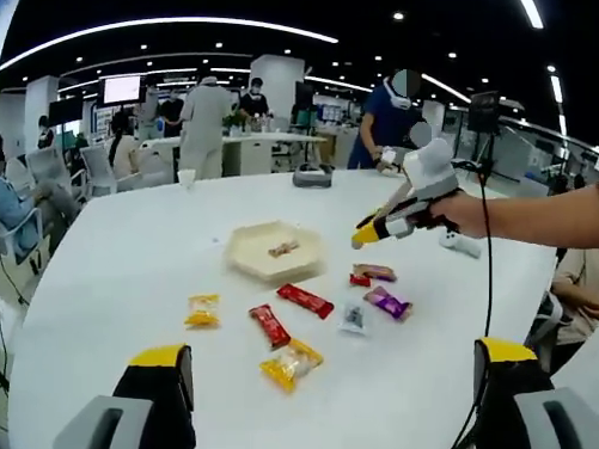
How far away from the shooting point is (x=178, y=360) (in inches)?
3.36

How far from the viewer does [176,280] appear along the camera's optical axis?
0.44 m

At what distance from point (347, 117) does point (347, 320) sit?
19.892ft

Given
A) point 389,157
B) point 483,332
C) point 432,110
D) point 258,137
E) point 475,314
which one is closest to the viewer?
point 483,332

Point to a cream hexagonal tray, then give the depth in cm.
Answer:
(252, 254), 53.6 cm

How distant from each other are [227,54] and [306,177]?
5787 mm

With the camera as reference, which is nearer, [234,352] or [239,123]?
[234,352]

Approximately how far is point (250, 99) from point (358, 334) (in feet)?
14.05

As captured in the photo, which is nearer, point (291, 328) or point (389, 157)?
point (291, 328)

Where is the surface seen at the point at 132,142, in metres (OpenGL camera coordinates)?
(-1.613, 0.767, -1.934)

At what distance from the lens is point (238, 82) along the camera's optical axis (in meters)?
6.04

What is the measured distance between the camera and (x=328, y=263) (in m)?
0.53

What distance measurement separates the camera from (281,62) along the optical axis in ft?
16.85

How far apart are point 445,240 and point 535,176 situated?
571.6 cm

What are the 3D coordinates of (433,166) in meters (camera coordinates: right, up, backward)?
(0.174, 0.078, -0.294)

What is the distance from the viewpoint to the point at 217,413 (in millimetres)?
218

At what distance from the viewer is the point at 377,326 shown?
364 mm

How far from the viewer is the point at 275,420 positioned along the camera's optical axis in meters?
0.22

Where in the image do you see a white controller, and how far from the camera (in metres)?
(456, 245), 0.602 metres
